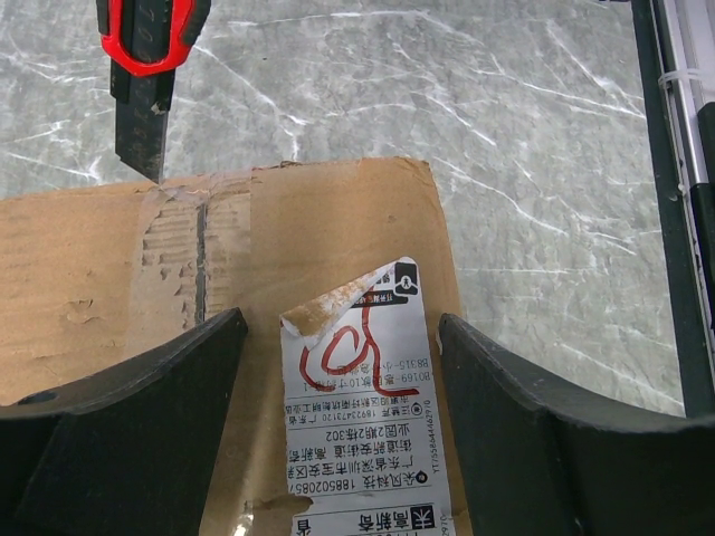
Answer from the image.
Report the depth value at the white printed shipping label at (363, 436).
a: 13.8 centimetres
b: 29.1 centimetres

a: 13.8 centimetres

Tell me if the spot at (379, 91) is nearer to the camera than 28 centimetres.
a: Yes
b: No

b: No

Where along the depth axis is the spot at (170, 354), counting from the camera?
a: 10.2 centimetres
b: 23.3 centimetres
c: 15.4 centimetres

a: 10.2 centimetres

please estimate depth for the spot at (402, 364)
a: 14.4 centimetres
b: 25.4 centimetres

a: 14.4 centimetres

